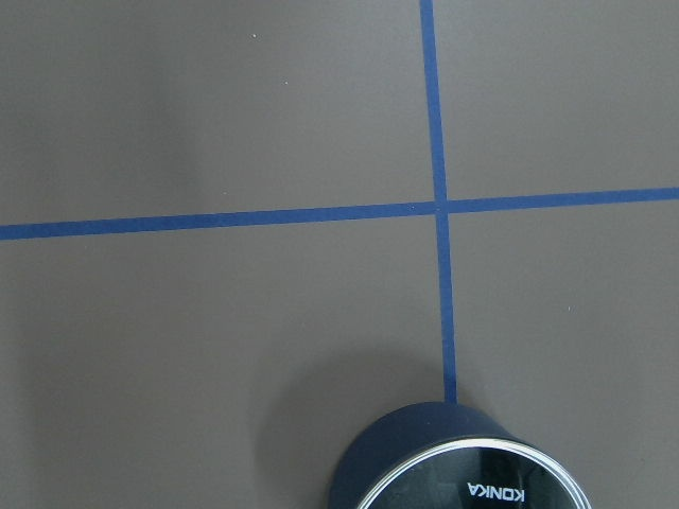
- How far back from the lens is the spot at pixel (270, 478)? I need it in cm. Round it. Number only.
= 37
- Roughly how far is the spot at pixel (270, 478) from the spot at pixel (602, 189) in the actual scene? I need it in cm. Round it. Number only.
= 34
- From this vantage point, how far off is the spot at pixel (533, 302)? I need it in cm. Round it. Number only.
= 39
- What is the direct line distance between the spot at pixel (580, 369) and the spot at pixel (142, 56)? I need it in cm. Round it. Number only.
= 41
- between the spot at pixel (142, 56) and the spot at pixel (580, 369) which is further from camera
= spot at pixel (580, 369)
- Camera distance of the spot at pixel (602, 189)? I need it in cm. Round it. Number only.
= 39
